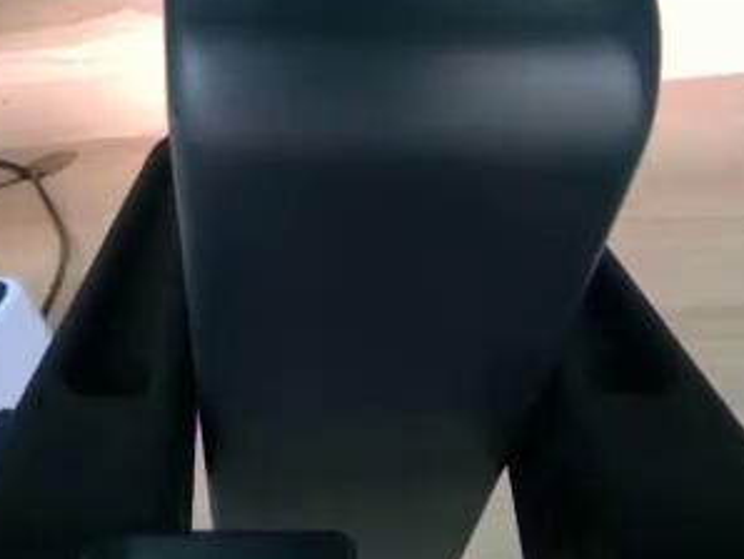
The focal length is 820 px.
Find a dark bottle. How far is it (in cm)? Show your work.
Location: (413, 13)
Endpoints: (173, 159), (637, 159)
Size in pixels = 637 − 173 = 464 px
Real size ≈ 3.4 cm
Depth = focal length × real size ÷ size in pixels = 820 × 3.4 ÷ 464 = 6.0 cm
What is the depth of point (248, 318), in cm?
7.2
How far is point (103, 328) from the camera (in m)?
0.090
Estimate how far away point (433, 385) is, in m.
0.079
